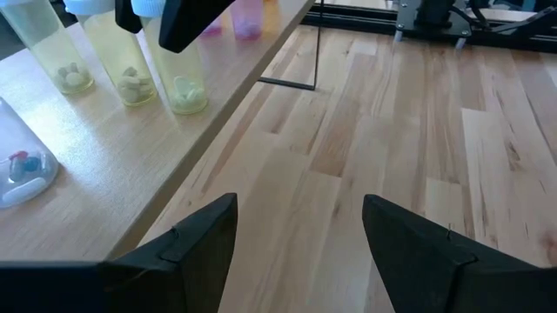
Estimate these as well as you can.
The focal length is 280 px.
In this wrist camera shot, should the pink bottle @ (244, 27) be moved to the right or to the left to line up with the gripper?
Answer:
right
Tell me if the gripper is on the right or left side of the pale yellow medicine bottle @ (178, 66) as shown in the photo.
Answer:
right
